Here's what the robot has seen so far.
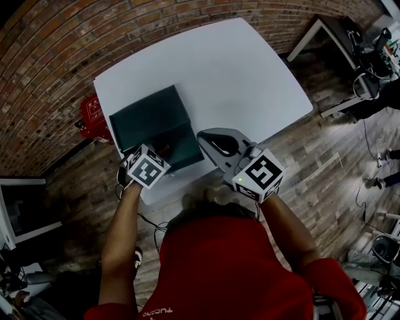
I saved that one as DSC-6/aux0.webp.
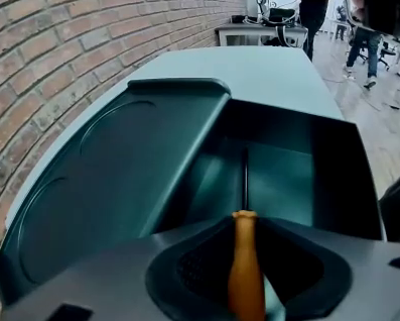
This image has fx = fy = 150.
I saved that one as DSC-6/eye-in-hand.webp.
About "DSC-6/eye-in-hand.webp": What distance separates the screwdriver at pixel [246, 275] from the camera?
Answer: 3.4 in
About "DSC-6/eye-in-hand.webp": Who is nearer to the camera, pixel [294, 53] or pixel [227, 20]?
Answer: Pixel [294, 53]
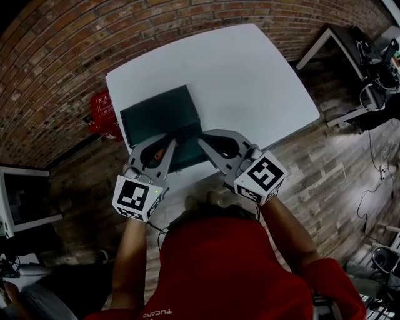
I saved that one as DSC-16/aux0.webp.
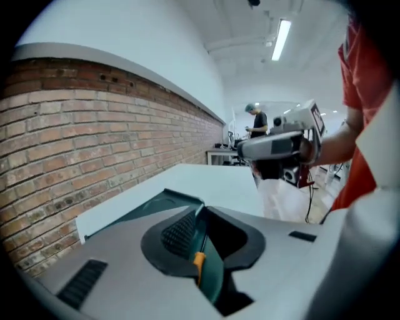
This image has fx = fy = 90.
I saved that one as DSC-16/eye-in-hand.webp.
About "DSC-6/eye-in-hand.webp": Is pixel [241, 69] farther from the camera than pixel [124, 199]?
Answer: Yes
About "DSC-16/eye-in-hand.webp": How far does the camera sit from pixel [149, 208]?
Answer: 8.2 in
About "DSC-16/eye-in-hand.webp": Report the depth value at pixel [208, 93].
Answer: 55.2 in
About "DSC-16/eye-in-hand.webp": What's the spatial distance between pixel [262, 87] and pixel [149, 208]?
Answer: 156.3 in
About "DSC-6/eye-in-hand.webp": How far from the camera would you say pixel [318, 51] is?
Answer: 89.1 in
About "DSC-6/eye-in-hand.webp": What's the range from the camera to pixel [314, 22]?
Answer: 40.5 in
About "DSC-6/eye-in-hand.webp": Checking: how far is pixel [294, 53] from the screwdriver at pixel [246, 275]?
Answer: 23.4 in
